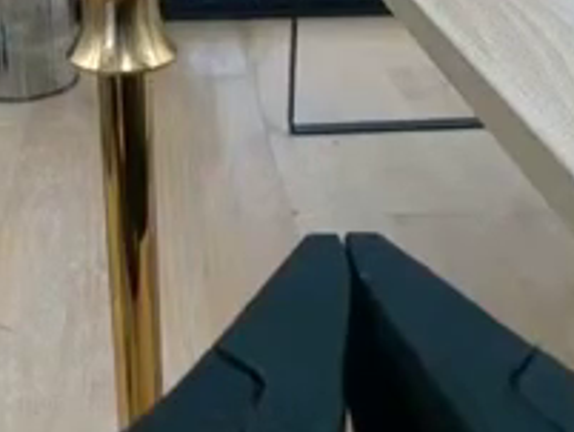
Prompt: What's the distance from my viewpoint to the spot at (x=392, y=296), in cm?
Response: 8.8 cm

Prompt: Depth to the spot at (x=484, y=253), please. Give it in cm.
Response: 43.8 cm

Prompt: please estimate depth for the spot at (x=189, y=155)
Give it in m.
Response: 0.511 m

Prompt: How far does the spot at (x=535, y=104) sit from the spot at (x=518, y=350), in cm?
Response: 15.1 cm

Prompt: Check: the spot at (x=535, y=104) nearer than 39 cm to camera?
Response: Yes

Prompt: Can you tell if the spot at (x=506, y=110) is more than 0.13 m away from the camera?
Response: Yes

